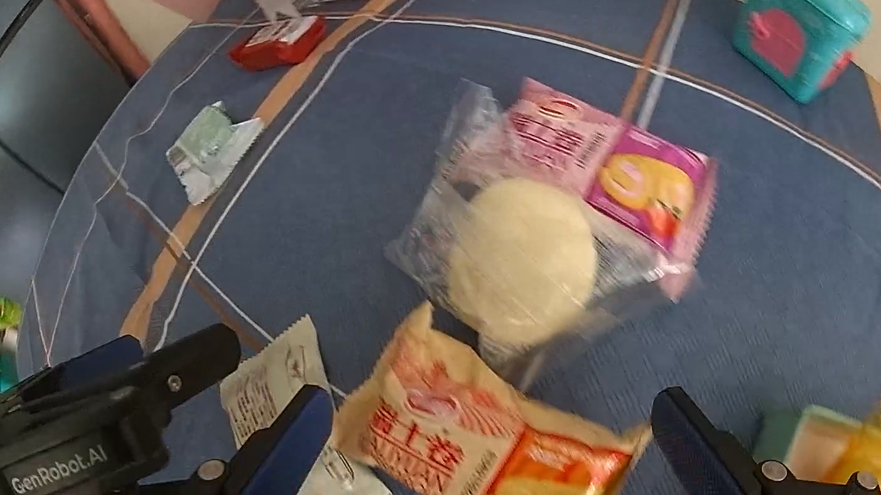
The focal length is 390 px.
if the fingers only open to 2 centimeters, is the pale round bun too wide for them? Yes or no?

Yes.

To drag the pale round bun across to the orange-and-cream foil snack packet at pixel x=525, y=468, does it go up or down in the image?

down

